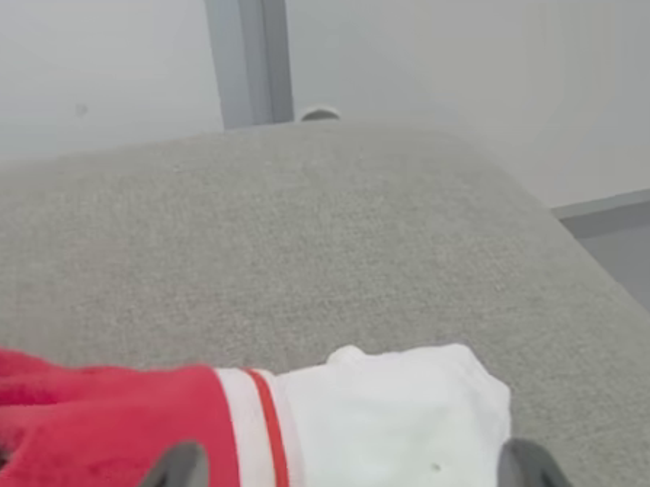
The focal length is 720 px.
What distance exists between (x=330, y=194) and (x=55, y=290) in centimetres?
14.1

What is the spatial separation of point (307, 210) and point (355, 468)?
183 millimetres

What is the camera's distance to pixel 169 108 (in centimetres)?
57.4

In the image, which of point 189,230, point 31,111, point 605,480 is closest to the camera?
point 605,480

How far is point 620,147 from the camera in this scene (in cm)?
84.7

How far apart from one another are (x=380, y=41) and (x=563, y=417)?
0.478m

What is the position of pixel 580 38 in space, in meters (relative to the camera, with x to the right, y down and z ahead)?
(0.255, -0.202, 0.743)

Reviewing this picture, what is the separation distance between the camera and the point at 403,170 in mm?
392

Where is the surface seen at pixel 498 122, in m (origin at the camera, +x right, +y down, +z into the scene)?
(0.178, -0.123, 0.762)

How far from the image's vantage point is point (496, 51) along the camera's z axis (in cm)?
71.4

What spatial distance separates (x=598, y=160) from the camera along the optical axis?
84.4cm

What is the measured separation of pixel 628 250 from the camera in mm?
976

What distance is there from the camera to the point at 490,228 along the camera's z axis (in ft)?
1.144

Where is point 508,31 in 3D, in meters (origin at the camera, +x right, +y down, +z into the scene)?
(0.173, -0.198, 0.706)

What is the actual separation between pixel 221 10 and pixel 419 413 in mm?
436

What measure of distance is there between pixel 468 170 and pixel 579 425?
181 mm

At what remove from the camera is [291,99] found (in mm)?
653

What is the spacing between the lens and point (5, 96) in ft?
1.726

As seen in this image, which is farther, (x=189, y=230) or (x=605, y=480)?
(x=189, y=230)

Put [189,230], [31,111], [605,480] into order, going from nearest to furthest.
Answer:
[605,480] → [189,230] → [31,111]

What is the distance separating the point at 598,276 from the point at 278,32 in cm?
37.3
